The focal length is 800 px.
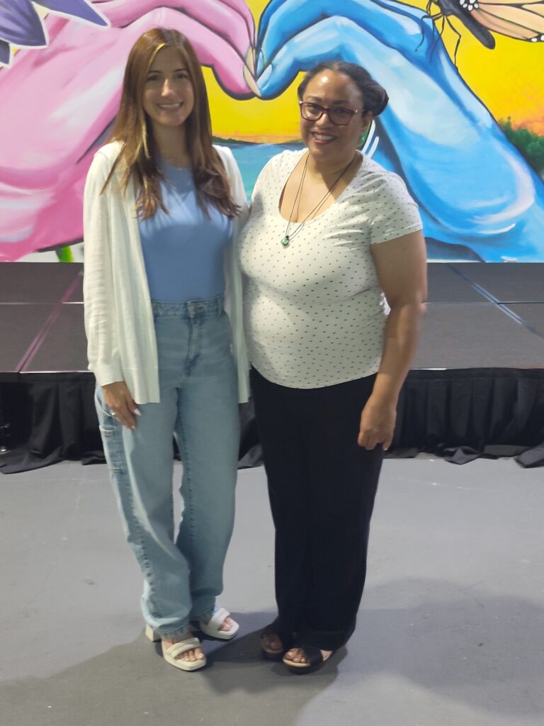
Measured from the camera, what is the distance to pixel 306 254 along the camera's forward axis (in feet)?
4.62

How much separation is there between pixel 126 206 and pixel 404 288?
52cm

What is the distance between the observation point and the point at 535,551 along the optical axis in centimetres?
220

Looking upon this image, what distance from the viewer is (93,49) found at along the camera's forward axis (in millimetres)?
4203

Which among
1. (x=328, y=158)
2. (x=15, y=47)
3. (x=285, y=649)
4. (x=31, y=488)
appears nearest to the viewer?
(x=328, y=158)

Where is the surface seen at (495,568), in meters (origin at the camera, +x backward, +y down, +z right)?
(-2.11, 0.54, 0.59)

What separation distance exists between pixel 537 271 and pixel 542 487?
1.99m

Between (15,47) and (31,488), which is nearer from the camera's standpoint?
(31,488)

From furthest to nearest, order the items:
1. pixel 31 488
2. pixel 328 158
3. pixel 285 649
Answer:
pixel 31 488, pixel 285 649, pixel 328 158

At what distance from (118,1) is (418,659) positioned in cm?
364

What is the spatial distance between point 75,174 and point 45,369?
6.32ft

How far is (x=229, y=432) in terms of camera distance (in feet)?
5.41

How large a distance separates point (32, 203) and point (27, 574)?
2776 millimetres

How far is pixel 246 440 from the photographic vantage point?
2805mm

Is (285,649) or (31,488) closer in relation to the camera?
(285,649)

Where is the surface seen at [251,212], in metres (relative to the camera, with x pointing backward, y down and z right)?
(-1.57, -0.29, -0.04)

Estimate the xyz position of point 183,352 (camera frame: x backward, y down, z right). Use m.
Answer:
(-1.55, -0.02, -0.17)

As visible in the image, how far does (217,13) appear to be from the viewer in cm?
417

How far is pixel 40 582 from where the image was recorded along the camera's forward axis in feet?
6.69

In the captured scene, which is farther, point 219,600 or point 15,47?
point 15,47

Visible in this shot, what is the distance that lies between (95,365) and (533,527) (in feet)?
4.73

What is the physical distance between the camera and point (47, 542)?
2.24 m

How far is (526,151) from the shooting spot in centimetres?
442
